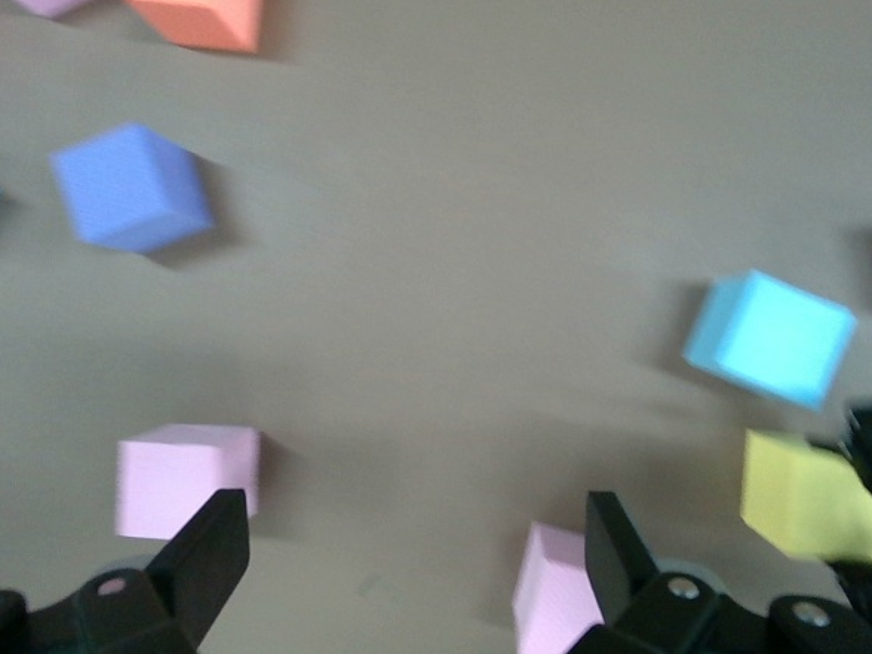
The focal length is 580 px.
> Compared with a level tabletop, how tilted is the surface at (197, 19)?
~89°
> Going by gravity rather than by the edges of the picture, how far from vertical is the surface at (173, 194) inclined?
~1°
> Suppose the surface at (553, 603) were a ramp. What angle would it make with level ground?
~6°
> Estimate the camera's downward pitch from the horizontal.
~85°
